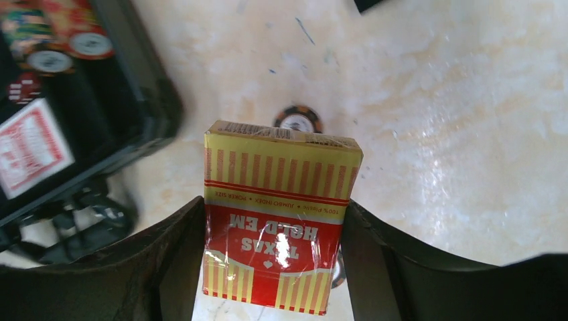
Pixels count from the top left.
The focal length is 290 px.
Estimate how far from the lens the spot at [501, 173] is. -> approx. 20.2 centimetres
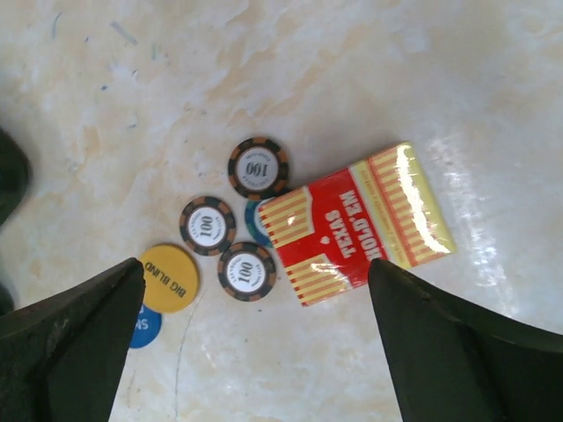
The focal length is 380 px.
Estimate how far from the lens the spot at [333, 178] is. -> approx. 21.5 centimetres
